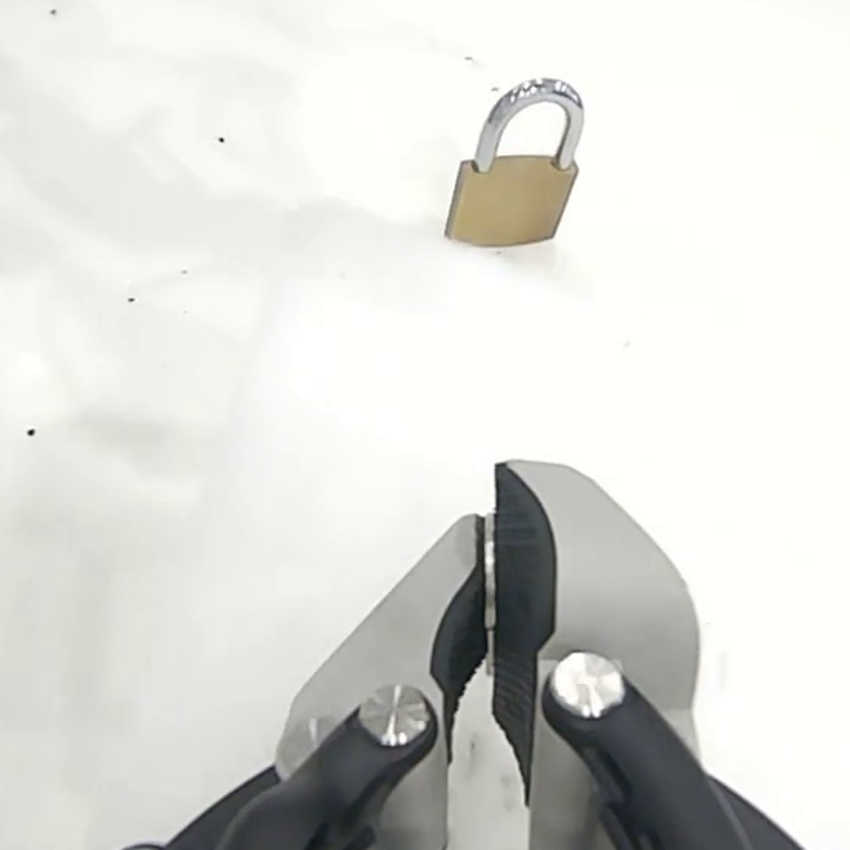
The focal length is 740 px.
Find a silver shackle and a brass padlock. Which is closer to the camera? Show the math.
Silver shackle: pixel (546, 89), depth ≈ 23.4 cm
Brass padlock: pixel (504, 202), depth ≈ 26.4 cm
Compare the depths: 23.4 < 26.4
Answer: silver shackle
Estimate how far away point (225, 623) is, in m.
0.187
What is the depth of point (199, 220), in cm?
25.6
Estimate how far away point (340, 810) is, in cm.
7.5
